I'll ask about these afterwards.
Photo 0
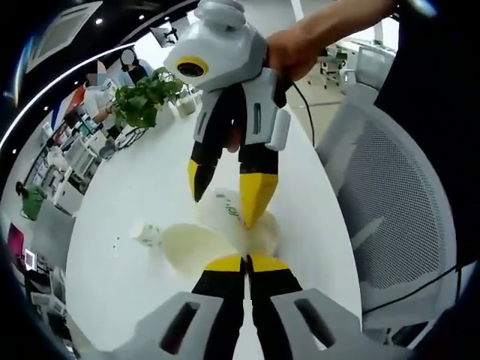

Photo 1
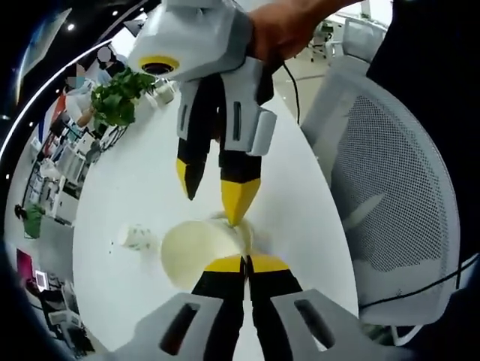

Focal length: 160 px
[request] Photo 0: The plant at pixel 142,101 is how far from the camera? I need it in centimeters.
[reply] 48.4cm
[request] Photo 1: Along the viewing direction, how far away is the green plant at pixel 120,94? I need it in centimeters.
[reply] 40.7cm
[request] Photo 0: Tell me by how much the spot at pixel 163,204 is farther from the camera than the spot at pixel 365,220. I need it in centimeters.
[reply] 14.9cm
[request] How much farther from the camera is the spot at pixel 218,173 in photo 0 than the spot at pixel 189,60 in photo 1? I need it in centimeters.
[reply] 33.4cm
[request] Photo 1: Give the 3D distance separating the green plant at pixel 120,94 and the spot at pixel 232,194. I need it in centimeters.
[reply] 65.0cm
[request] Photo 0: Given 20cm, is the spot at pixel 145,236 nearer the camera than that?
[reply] no
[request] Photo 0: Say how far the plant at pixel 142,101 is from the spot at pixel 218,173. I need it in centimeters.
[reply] 45.7cm
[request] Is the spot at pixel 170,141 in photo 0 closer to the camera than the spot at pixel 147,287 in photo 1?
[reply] no
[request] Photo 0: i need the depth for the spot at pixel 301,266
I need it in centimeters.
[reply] 23.2cm
